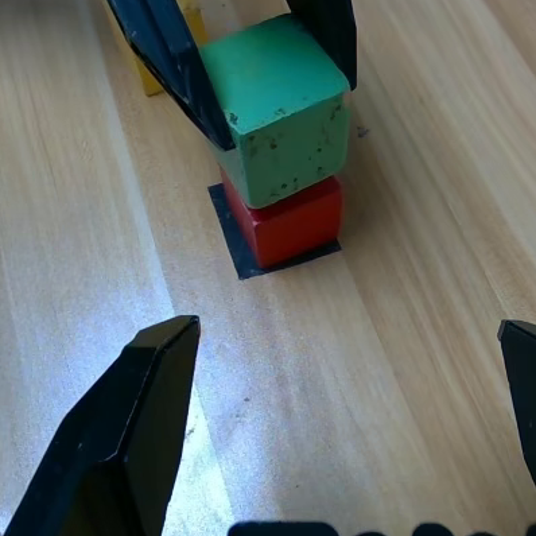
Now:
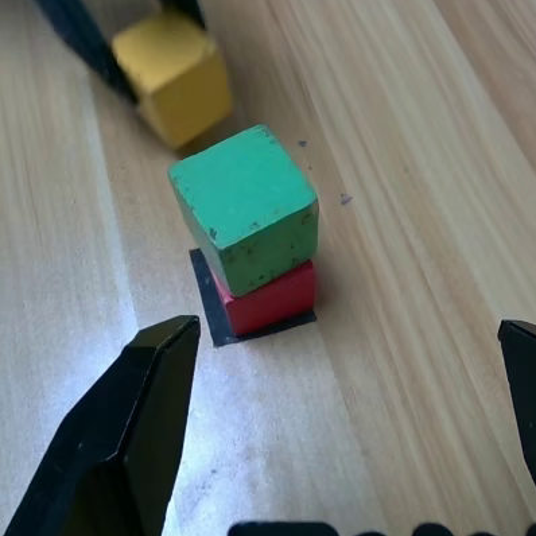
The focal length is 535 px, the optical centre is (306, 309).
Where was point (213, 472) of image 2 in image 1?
[246, 400]
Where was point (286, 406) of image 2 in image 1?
[316, 333]
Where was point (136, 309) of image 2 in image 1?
[157, 245]
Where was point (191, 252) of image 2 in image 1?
[210, 189]
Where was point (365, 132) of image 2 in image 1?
[378, 66]
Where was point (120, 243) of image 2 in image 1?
[136, 182]
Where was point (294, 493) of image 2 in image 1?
[329, 417]
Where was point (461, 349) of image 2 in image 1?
[487, 272]
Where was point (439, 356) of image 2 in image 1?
[466, 279]
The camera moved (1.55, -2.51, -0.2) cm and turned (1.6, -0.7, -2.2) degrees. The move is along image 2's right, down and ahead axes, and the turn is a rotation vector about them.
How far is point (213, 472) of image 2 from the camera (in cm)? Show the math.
Match in image 1: (246, 400)
Lens distortion: small
With the camera's turn undone = (246, 400) rotated by (-1.6, 0.7, 2.2) degrees = (249, 413)
Parallax in y = 413 − 472 = -59 px
Pixels from centre = 413 − 309 = 104 px
Depth = (focal length × move down − pixels from centre × move ahead) / parallax = (535 × (-2.51) − 104 × (-0.2)) / (-59) = (-1342.85 − (-20.8)) / (-59) = -1322.05 / (-59) = 22.4 cm
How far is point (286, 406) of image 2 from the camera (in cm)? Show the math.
Match in image 1: (316, 333)
Lens distortion: small
With the camera's turn undone = (316, 333) rotated by (-1.6, 0.7, 2.2) degrees = (321, 348)
Parallax in y = 348 − 406 = -58 px
Pixels from centre = 348 − 309 = 39 px
Depth = (focal length × move down − pixels from centre × move ahead) / parallax = (535 × (-2.51) − 39 × (-0.2)) / (-58) = (-1342.85 − (-7.8)) / (-58) = -1335.05 / (-58) = 23.0 cm
